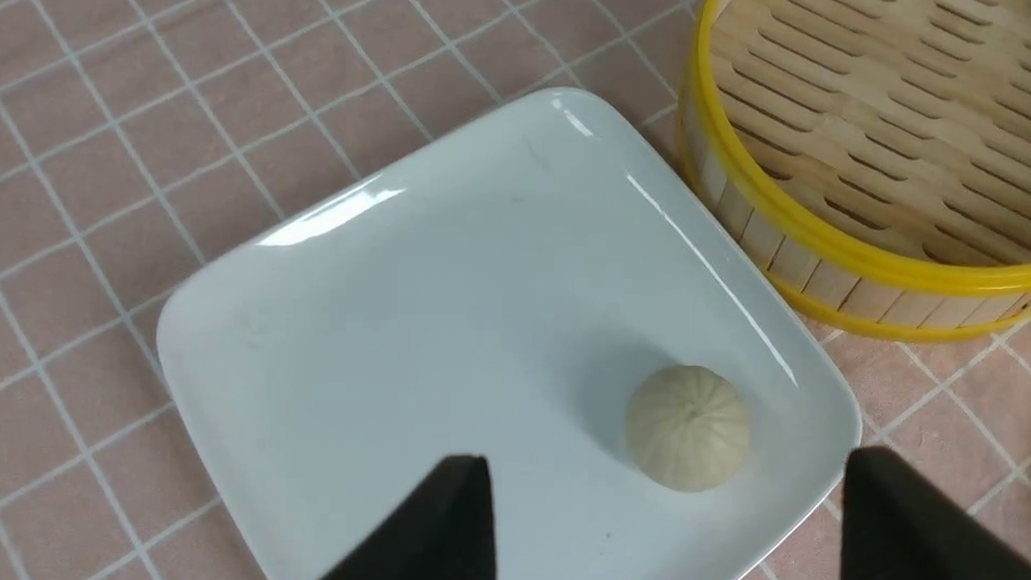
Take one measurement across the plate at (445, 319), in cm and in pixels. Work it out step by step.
Real size: about 24.6 cm
Opposite edges: (252, 551), (759, 273)
Apparent size = sqrt((759 - 252)^2 + (551 - 273)^2) = 578 px
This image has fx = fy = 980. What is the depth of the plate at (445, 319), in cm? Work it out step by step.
Depth = focal length * real size / apparent size = 980 * 24.6 / 578 = 41.7 cm
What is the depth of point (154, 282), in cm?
45.3
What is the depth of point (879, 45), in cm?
51.4
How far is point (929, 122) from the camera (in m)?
0.49
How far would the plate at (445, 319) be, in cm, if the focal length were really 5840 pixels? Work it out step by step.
Depth = focal length * real size / apparent size = 5840 * 24.6 / 578 = 248.6 cm
